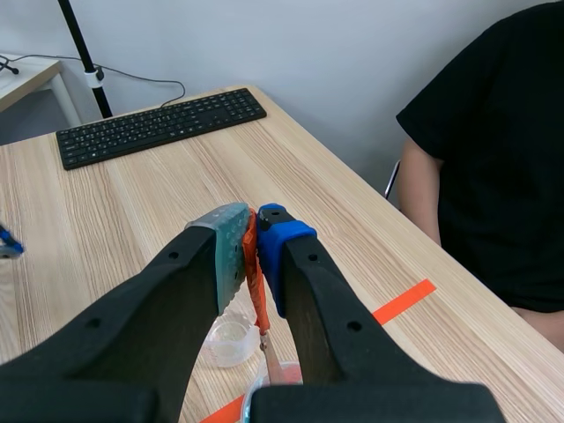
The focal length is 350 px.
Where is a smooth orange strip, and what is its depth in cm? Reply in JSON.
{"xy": [424, 288], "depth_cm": 49.0}
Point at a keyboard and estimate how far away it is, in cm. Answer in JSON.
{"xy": [89, 144], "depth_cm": 67.1}
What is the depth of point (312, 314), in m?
0.074
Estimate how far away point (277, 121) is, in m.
0.778
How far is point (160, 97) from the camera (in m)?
0.961
